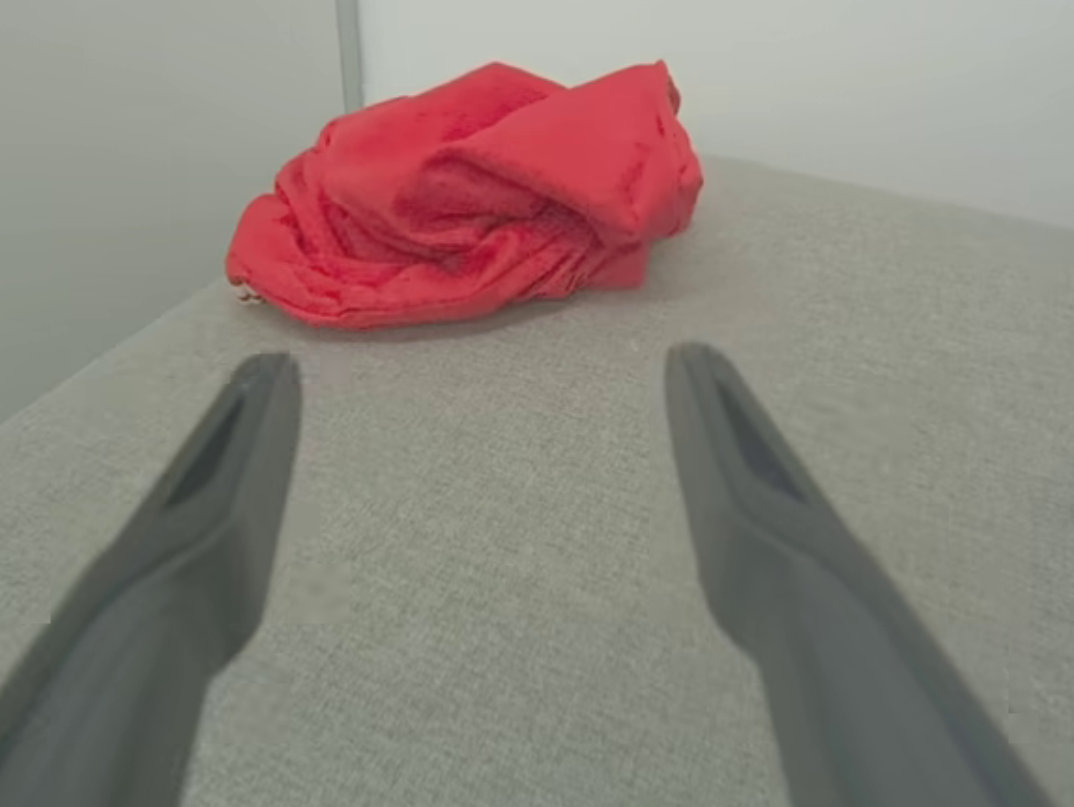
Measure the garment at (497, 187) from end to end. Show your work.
Real size ≈ 19.6 cm
Edges: (235, 238), (693, 150)
Size in the image = √((693 − 235)² + (238 − 150)²) = 466 px
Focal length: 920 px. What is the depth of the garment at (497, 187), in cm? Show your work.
Depth = focal length × real size ÷ size in the image = 920 × 19.6 ÷ 466 = 38.7 cm
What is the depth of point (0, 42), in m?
0.580
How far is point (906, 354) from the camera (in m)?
0.353
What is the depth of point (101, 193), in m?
0.676
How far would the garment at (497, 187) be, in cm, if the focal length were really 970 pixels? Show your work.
Depth = focal length × real size ÷ size in the image = 970 × 19.6 ÷ 466 = 40.8 cm
